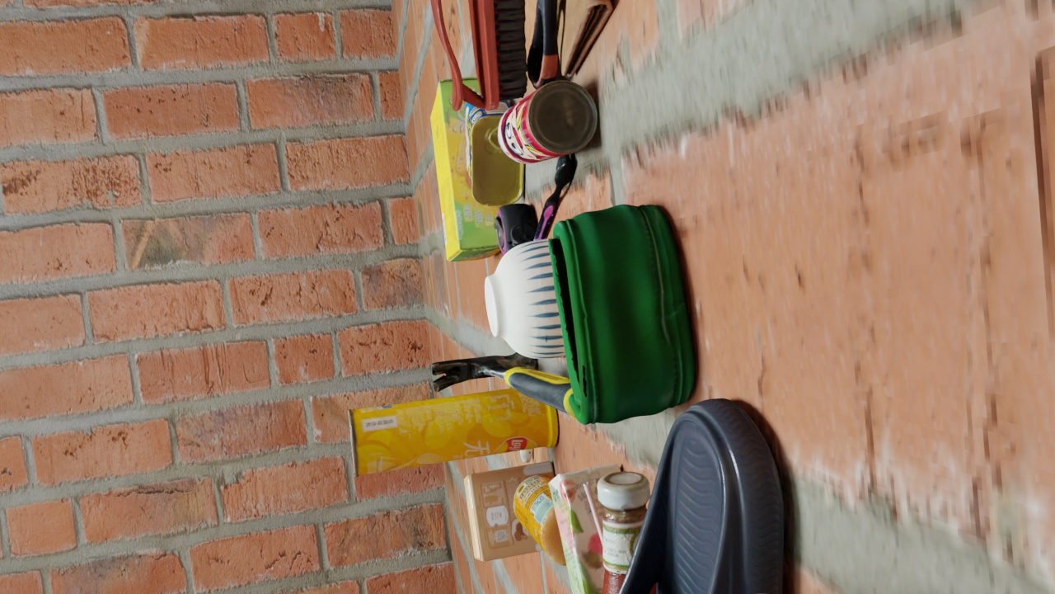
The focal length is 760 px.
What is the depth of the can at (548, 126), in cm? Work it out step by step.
Edge pixels: (499, 121), (598, 121)
Actual size ≈ 7.9 cm
Apparent size = 598 − 499 = 99 px
Depth = focal length × actual size ÷ apparent size = 760 × 7.9 ÷ 99 = 60.6 cm
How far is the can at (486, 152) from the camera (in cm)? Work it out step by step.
Edge pixels: (500, 103), (504, 205)
Actual size ≈ 11.3 cm
Apparent size = √((504 − 500)² + (205 − 103)²) = 102 px
Depth = focal length × actual size ÷ apparent size = 760 × 11.3 ÷ 102 = 84.2 cm
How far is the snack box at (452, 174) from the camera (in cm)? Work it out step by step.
Edge pixels: (450, 79), (471, 260)
Actual size ≈ 23.5 cm
Apparent size = √((471 − 450)² + (260 − 79)²) = 182 px
Depth = focal length × actual size ÷ apparent size = 760 × 23.5 ÷ 182 = 98.1 cm
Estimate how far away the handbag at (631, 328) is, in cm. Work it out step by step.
Edge pixels: (613, 206), (639, 416)
Actual size ≈ 13.5 cm
Apparent size = √((639 − 613)² + (416 − 206)²) = 212 px
Depth = focal length × actual size ÷ apparent size = 760 × 13.5 ÷ 212 = 48.4 cm
